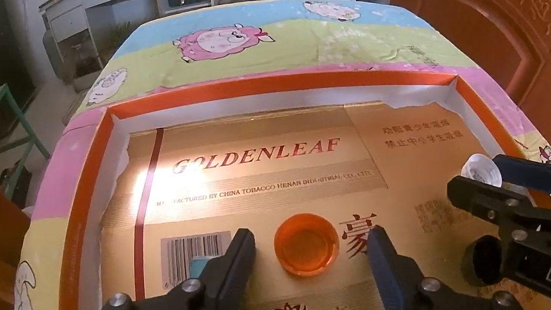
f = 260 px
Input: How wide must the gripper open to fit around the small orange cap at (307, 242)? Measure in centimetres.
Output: 3.0 cm wide.
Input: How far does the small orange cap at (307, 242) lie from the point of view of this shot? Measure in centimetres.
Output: It's 12.3 cm away.
